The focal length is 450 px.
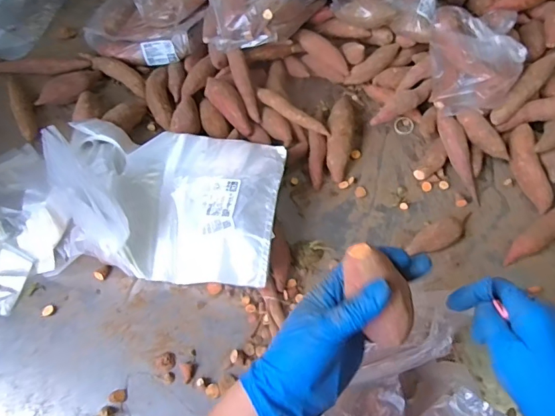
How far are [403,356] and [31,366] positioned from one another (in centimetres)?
43.8

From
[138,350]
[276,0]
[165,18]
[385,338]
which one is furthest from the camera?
[165,18]

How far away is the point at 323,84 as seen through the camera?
2.560ft

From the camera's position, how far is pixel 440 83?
68.0cm

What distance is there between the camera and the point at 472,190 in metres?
0.684

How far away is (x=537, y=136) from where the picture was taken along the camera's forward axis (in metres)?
0.704

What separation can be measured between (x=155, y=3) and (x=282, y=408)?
2.245 ft

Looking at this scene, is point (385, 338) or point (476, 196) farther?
point (476, 196)

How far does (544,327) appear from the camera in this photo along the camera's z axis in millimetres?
338

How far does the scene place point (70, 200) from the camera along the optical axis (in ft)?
1.859

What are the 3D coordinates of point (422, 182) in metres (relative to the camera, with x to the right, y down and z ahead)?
(0.221, -0.039, 0.694)

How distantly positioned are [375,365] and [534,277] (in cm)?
33.1

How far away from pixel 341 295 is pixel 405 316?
0.159 feet

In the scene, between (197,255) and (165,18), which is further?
(165,18)

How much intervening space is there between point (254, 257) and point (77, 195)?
0.760 ft

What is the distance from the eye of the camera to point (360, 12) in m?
0.695

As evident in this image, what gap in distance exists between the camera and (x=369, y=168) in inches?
27.91

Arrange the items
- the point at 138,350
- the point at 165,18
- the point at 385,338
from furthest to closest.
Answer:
1. the point at 165,18
2. the point at 138,350
3. the point at 385,338

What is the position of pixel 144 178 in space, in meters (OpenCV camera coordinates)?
(-0.188, -0.042, 0.640)

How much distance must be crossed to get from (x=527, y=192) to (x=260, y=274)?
426 millimetres

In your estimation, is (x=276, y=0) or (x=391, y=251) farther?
(x=276, y=0)

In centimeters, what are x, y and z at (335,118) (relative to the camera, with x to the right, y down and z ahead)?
(8.9, -14.0, 70.6)

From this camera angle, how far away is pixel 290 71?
78.4cm
